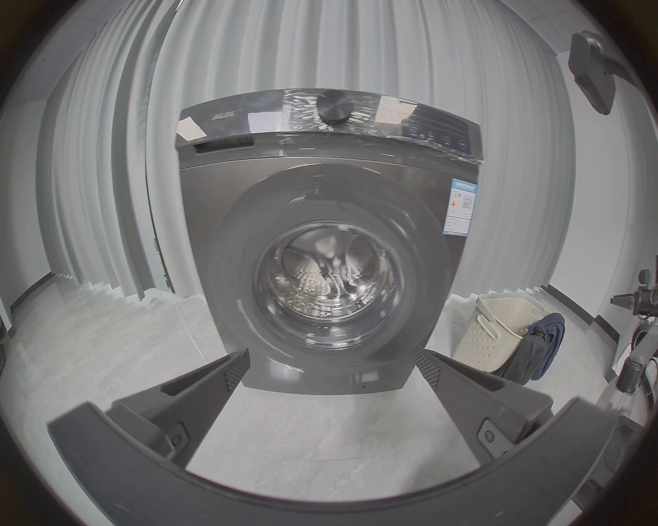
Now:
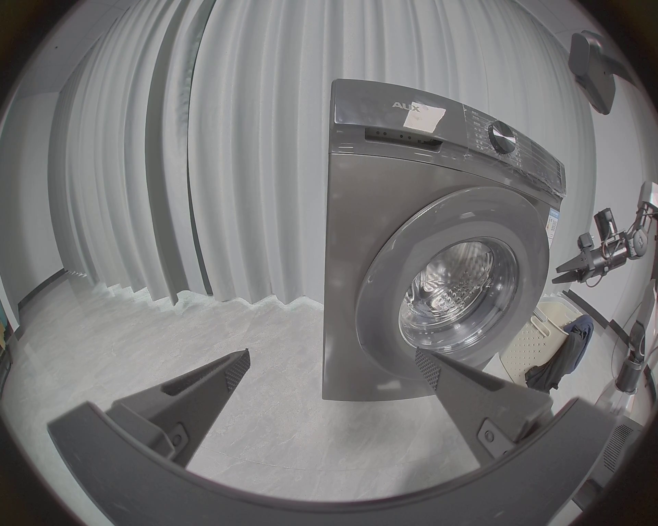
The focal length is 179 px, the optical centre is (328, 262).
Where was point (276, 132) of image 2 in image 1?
hidden
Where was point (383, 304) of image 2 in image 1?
[233, 291]
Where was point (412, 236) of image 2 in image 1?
[233, 227]
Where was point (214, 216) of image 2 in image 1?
[170, 220]
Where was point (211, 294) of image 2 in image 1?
[173, 291]
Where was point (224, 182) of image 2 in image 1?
[176, 189]
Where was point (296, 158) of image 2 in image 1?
hidden
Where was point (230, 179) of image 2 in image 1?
[179, 187]
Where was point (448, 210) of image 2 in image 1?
[260, 198]
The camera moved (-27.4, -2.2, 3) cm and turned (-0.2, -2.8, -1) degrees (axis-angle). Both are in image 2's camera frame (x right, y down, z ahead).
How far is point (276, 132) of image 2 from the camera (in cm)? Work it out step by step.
In image 1: hidden, so can't triangulate
Estimated depth: about 64.5 cm
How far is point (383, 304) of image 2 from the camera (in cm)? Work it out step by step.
In image 1: (233, 291)
Lens distortion: too large to triangulate
Estimated depth: about 31.0 cm
